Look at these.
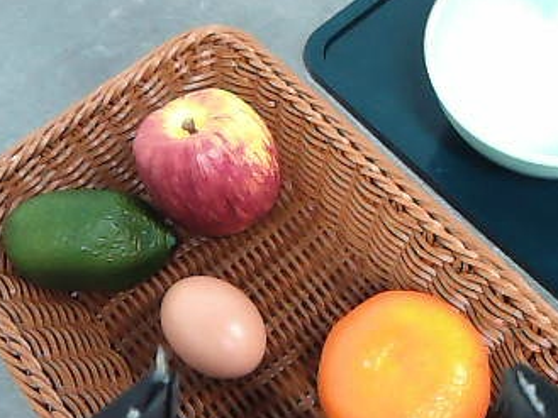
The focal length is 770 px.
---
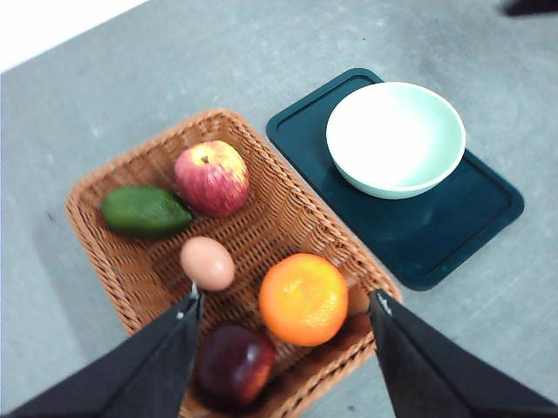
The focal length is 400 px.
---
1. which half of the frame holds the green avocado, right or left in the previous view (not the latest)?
left
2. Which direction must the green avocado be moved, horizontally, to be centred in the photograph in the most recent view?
right
